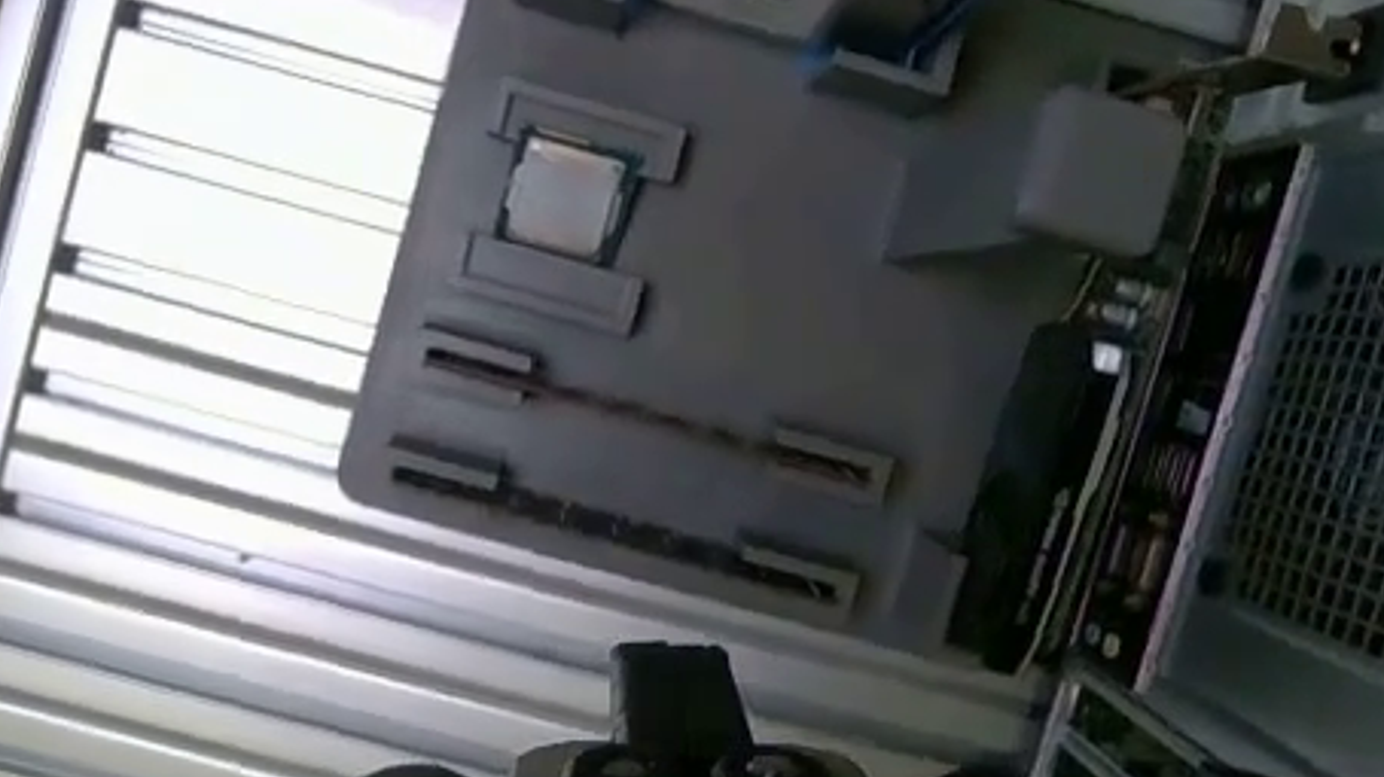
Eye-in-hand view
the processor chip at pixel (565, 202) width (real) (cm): 3.4
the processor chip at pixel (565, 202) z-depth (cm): 35.9
